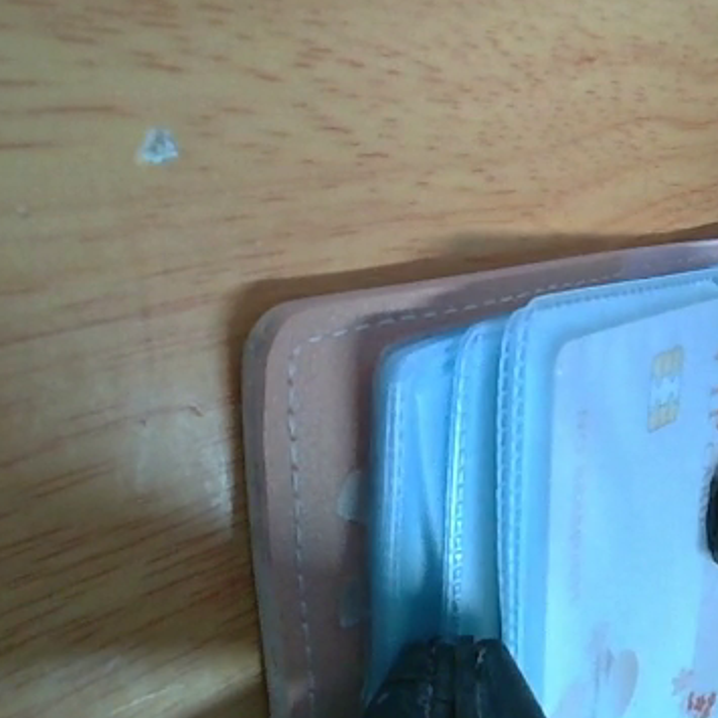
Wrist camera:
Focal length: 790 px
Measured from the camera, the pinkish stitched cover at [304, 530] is 80 mm away.
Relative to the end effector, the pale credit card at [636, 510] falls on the right.
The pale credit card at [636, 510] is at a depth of 112 mm.
